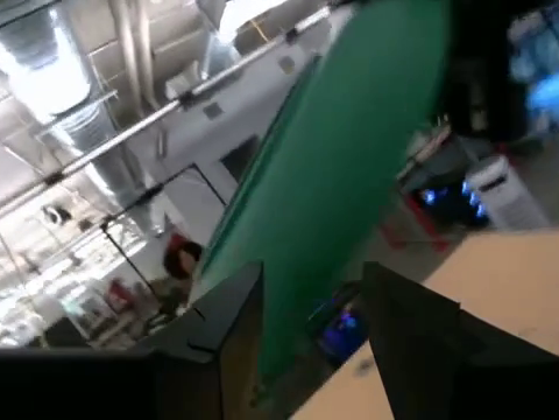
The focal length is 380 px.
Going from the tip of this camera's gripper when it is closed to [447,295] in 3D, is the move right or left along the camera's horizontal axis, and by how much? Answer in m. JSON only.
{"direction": "right", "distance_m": 0.510}

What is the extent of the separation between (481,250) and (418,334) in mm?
1360

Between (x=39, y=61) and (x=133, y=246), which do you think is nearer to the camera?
(x=39, y=61)

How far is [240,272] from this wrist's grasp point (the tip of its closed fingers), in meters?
0.026

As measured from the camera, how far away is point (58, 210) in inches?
144.40

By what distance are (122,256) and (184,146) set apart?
1284mm

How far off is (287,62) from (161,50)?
4.990ft

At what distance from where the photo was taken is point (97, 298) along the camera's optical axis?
3.631m

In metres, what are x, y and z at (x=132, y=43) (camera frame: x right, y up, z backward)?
(-1.166, 1.312, -2.976)

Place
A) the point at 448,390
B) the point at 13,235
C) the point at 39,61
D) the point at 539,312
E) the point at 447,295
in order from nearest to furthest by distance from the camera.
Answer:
the point at 448,390, the point at 539,312, the point at 447,295, the point at 39,61, the point at 13,235

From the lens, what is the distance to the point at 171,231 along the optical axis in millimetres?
3803

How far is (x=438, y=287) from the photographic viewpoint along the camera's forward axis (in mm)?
1235

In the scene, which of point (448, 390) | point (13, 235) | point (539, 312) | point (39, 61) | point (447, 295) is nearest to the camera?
point (448, 390)

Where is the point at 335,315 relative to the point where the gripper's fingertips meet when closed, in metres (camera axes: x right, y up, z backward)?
(0.336, -0.628, -2.200)

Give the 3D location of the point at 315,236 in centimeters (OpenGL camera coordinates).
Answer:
(1.1, -0.9, -12.2)

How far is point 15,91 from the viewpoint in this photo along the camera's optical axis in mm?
2539

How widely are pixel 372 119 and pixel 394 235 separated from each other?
3933 mm

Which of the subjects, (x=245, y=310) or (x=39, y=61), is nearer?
(x=245, y=310)

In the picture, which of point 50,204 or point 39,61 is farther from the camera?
point 50,204

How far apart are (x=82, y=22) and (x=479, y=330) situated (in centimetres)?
320.6

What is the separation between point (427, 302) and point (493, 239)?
54.41 inches

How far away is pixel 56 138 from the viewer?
10.725 feet

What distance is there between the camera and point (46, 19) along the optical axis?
2.131m

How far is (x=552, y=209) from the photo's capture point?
8.360 feet

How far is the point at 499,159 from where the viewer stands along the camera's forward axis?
145.1 cm

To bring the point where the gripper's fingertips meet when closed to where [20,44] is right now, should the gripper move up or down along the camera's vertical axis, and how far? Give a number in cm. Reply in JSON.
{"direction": "up", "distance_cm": 98.5}

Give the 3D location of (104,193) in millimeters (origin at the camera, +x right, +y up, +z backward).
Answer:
(-1762, 169, -3778)
